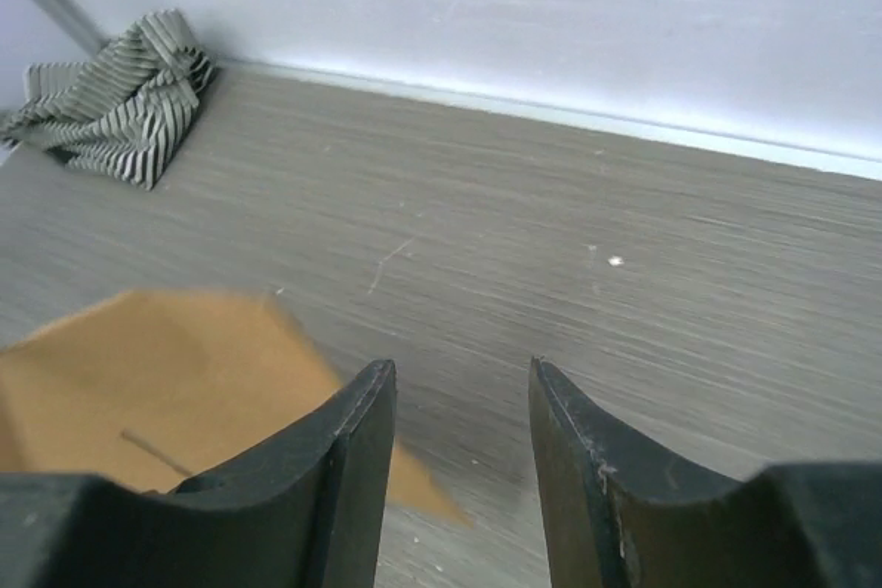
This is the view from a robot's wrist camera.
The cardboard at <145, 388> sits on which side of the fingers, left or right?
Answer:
Hmm, left.
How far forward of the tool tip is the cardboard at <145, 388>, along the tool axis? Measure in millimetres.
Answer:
It's 28 millimetres.
